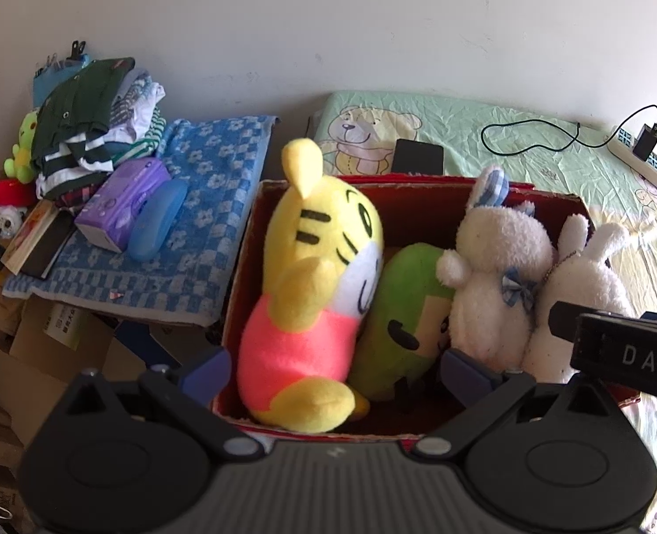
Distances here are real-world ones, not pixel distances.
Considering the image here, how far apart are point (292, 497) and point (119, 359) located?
141.1 cm

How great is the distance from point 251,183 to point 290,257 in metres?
0.337

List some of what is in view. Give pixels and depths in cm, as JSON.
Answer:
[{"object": "black phone", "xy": [416, 156], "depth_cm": 43.6}, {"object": "pink shirt", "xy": [299, 359], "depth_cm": 17.6}, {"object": "blue towel", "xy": [206, 224], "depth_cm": 43.3}, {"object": "red cardboard box", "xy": [416, 202], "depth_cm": 26.2}, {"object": "blue checked bow", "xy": [517, 294], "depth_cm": 19.3}, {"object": "tissue pack", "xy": [122, 202], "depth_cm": 40.2}]

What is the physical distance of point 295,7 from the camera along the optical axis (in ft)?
1.429

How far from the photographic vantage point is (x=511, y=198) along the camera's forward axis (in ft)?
0.804

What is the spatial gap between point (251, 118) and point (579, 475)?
64.0 cm

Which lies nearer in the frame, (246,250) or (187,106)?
(246,250)

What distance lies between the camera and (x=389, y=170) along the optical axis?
1.426 ft

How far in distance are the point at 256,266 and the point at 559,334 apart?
19.6cm

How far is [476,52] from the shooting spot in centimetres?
45.2

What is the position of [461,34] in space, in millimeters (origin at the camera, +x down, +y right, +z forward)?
(-404, 226, 430)

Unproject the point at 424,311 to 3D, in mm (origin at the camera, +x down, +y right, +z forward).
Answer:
(30, 66, 219)

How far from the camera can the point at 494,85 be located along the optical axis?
49.8 cm

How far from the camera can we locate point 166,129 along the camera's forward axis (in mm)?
571

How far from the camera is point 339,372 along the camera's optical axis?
198 mm

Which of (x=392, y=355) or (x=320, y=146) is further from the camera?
(x=320, y=146)

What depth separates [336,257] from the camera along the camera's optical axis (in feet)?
0.588
